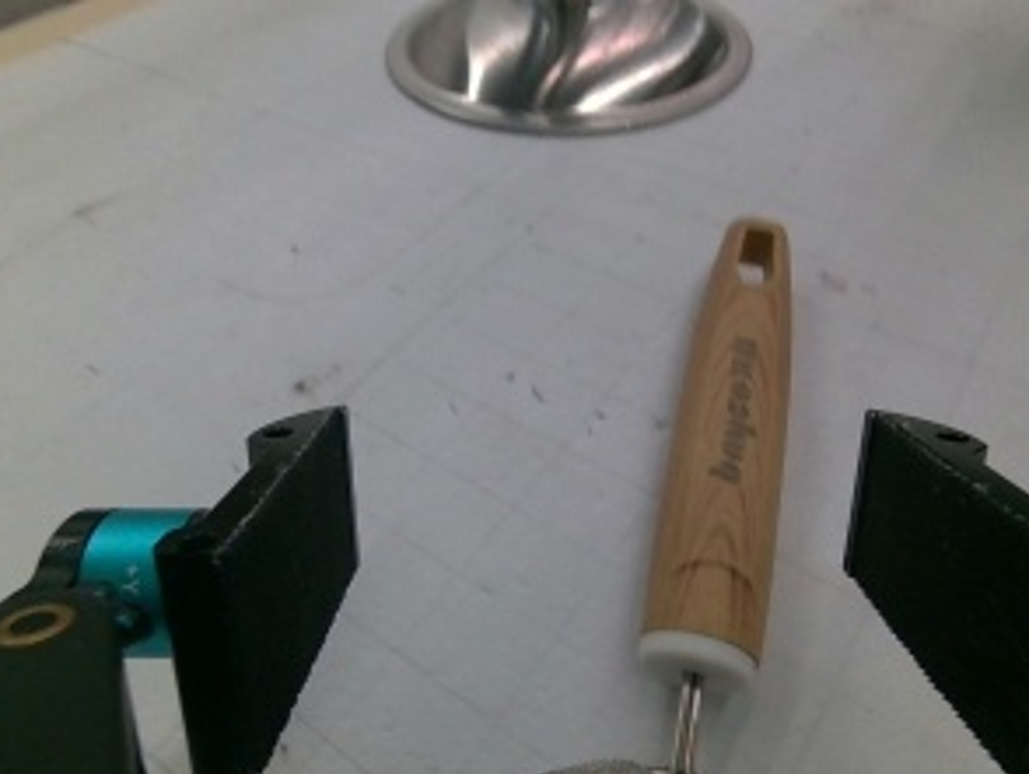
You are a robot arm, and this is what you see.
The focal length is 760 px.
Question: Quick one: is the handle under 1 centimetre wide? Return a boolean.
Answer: False

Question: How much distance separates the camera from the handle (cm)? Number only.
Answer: 14.7

